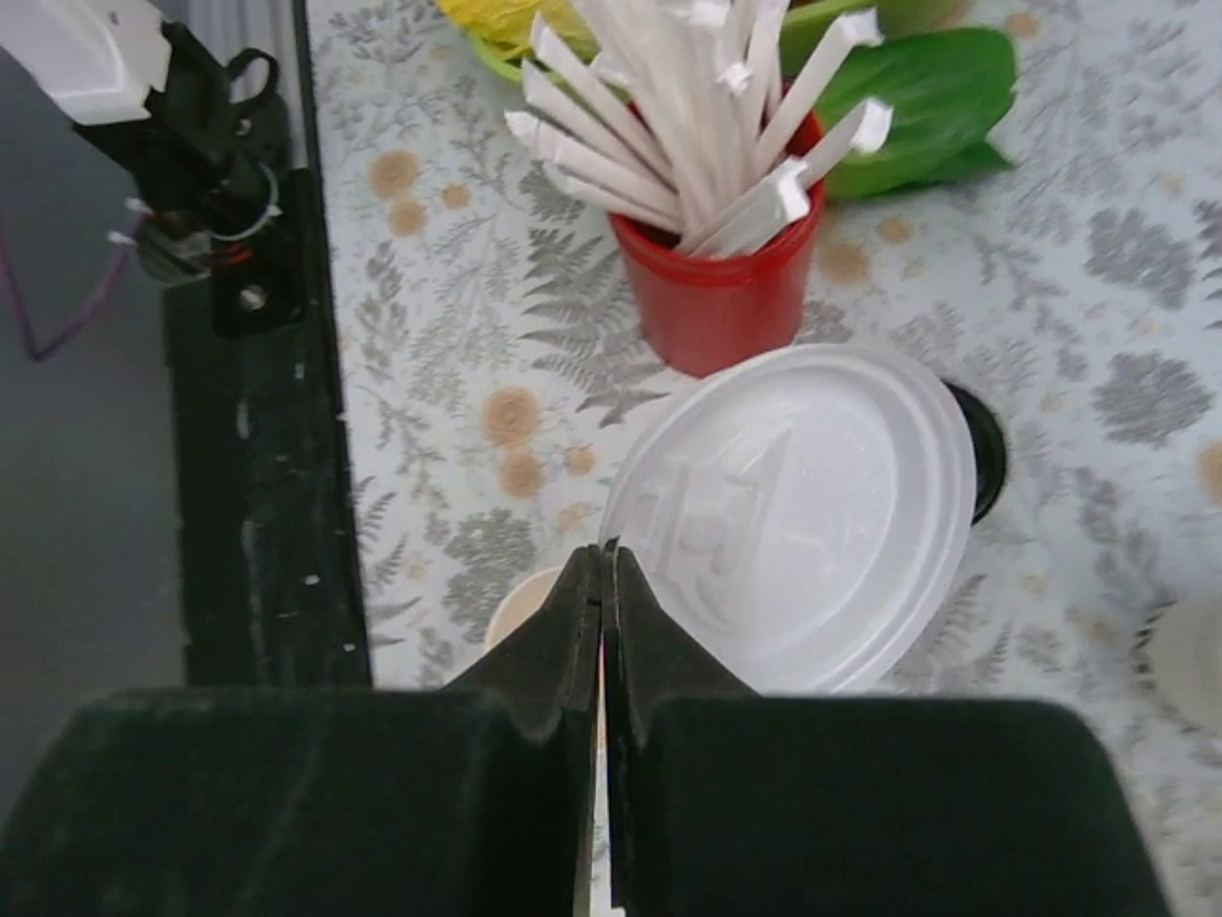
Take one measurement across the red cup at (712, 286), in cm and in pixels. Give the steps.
True size ≈ 9.0 cm
Edge pixels: (637, 298), (809, 271)
Size in pixels = √((809 − 637)² + (298 − 271)²) = 174 px
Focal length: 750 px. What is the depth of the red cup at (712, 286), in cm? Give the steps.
Distance = focal length × true size / size in pixels = 750 × 9.0 / 174 = 38.8 cm
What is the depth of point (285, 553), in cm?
50.3
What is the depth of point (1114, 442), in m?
0.432
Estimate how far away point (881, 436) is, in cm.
16.4
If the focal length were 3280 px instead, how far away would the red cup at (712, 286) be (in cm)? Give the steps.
Distance = focal length × true size / size in pixels = 3280 × 9.0 / 174 = 169.7 cm
